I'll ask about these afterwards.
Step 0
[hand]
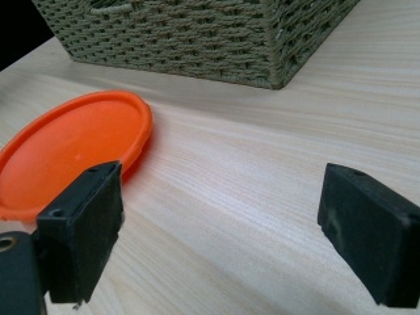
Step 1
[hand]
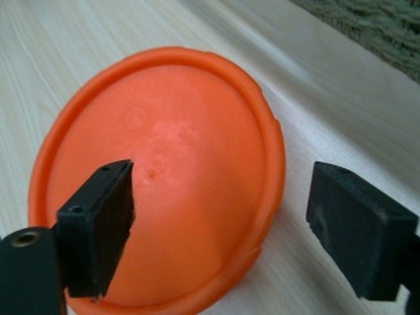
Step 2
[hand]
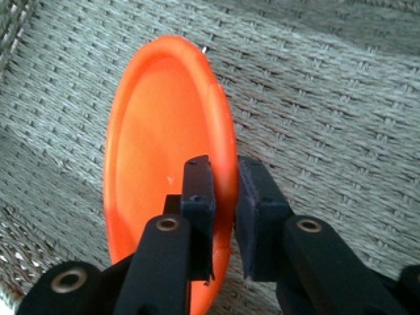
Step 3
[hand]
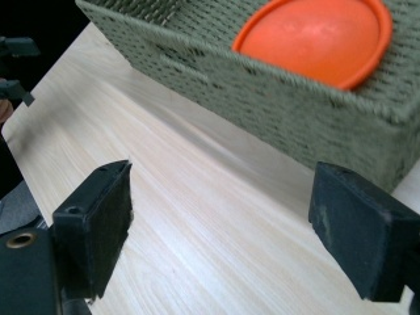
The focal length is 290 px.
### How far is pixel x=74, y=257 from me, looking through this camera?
About 6.6 cm

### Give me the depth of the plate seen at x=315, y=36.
About 28.9 cm

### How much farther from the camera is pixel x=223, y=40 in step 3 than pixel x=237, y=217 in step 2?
27.7 cm

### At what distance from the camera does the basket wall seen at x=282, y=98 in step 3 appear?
About 18.2 cm

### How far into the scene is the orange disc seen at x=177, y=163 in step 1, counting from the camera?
About 15.2 cm

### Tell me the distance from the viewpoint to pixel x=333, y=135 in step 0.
About 17.9 cm

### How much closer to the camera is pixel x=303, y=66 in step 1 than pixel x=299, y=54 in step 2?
2.8 cm

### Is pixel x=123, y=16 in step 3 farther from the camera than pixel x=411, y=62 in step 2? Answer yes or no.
Yes

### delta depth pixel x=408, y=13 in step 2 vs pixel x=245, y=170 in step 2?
About 7.7 cm

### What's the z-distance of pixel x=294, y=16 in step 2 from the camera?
About 19.2 cm

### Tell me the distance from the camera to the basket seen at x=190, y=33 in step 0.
About 24.3 cm

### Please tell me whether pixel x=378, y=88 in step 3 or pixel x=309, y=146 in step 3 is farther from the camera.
Pixel x=378, y=88 in step 3

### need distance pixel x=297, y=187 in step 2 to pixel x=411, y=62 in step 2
About 9.6 cm

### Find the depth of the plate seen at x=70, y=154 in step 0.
About 24.5 cm

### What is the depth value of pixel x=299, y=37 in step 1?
About 16.6 cm

